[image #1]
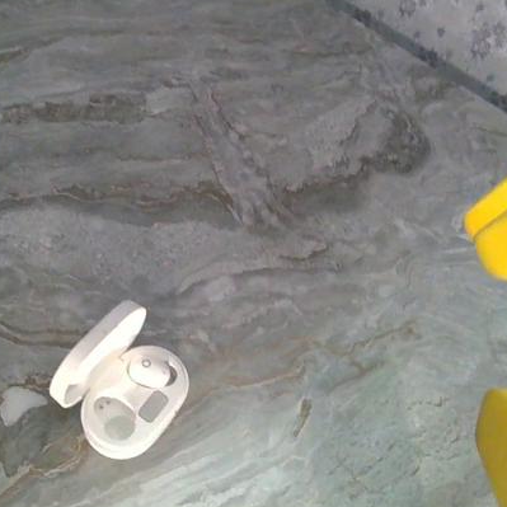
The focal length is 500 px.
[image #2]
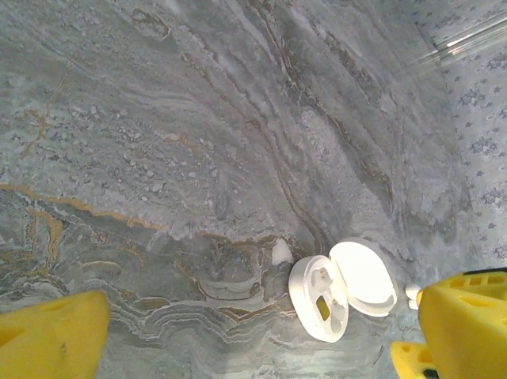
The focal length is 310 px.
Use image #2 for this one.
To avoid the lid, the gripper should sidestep left.
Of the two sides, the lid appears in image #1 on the left.
